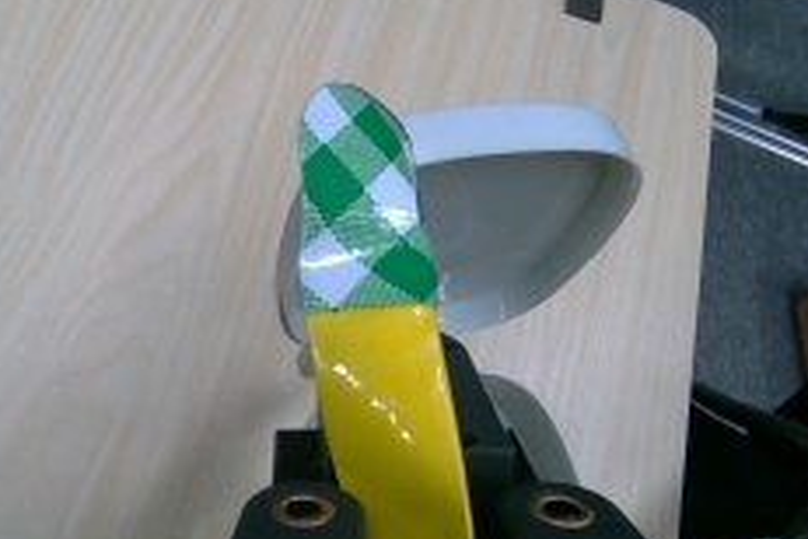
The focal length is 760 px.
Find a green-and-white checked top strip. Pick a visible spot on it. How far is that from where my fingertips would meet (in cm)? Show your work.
Where the fingertips would meet: at (383, 390), depth ~ 11.4 cm
Green-and-white checked top strip: at (365, 264), depth ~ 8.6 cm
Forward = object depth - fingertip depth = 8.6 - 11.4 = -2.8 cm
Right of the fingertips ~ -0.4 cm
Down from the fingertips ~ -1.6 cm
Distance = sqrt(forward**2 + right**2 + down**2) = sqrt((-2.8)**2 + (-0.4)**2 + (-1.6)**2) = 3.2 cm
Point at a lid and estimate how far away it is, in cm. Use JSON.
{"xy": [526, 204], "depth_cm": 17.3}
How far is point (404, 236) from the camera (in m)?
0.087
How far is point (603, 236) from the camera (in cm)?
17.5
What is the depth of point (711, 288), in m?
1.180
